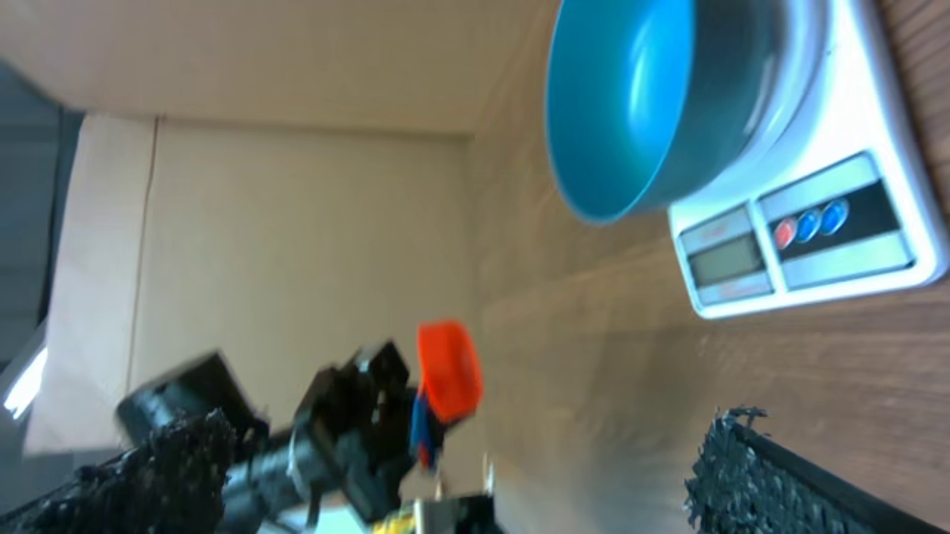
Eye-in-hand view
How far away from the fingertips is the white scale at (812, 227) in m? Just the number.
0.236
